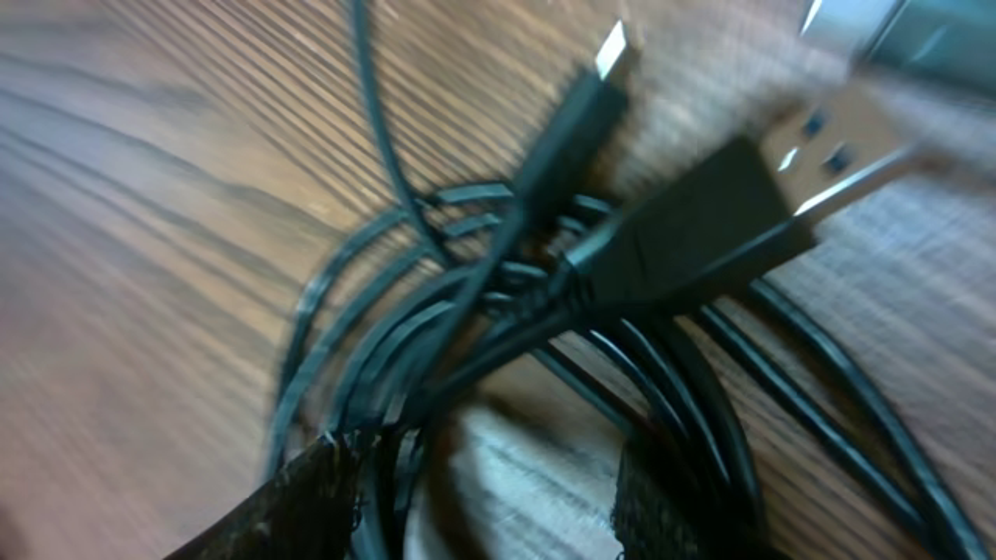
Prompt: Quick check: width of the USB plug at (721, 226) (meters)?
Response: 0.021m

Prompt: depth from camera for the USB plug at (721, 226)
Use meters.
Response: 0.083m

